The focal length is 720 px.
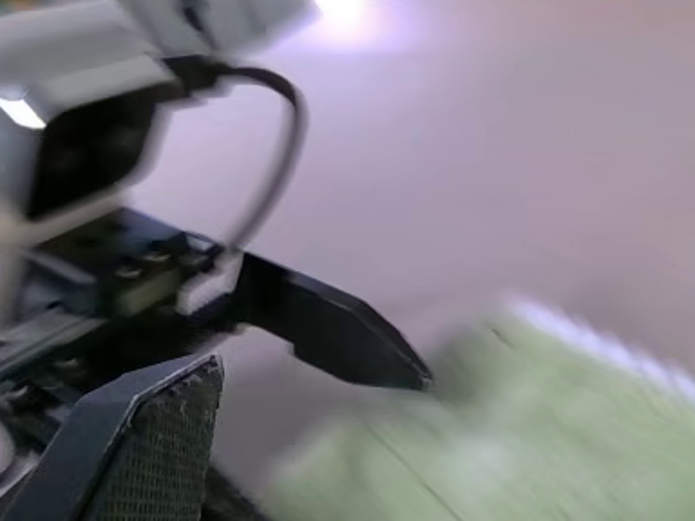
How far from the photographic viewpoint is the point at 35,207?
0.623 ft

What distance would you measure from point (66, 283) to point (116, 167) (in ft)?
0.115

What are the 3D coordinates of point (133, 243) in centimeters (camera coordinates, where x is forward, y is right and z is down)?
(21.7, -6.3, -0.5)

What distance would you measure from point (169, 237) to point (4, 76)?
0.067 metres

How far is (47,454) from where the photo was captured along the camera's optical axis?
0.227 feet

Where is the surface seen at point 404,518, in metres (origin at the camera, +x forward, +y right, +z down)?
(0.201, 0.017, 0.075)

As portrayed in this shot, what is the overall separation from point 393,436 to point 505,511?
0.166 ft

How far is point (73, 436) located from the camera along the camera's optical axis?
7.1 cm

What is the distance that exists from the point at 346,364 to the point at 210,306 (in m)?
0.052

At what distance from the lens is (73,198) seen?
0.654 ft

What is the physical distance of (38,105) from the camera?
0.169 meters

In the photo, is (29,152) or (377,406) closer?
(29,152)

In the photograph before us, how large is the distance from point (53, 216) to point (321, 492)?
114 mm

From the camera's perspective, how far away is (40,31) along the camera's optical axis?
0.177m

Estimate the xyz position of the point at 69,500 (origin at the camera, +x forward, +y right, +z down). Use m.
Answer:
(0.063, -0.024, 0.021)

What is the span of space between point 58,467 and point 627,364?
19.3 cm

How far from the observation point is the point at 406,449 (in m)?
0.223

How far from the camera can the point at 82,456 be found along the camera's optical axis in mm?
68

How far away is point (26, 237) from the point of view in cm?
20.0
